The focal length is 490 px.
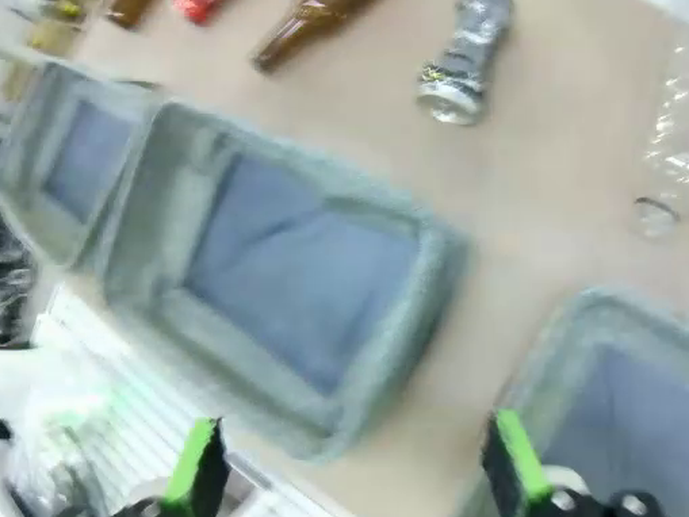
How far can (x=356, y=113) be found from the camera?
0.47 m

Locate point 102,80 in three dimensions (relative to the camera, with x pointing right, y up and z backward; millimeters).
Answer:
(-291, 218, -514)

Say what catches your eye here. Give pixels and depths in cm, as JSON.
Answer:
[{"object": "black can", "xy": [467, 53], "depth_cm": 38.9}, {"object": "Can basket", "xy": [586, 321], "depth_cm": 34.6}]

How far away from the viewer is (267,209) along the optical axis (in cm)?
48.2

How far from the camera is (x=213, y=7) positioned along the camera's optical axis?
0.55m

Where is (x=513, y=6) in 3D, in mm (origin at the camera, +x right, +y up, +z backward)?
(167, 253, -423)

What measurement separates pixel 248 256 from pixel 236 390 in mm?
137

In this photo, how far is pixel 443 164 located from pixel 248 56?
0.27 meters

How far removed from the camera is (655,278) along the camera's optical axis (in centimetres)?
34.3

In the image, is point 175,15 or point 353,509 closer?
point 353,509

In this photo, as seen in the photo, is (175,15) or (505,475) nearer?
(505,475)

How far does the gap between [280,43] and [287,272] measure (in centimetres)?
23.9

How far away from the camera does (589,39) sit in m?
0.39

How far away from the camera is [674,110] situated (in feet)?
1.16

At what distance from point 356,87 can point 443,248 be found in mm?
232

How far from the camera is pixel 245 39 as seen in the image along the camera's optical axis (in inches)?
21.18

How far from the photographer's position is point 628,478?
31.9 centimetres

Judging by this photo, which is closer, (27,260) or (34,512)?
(34,512)
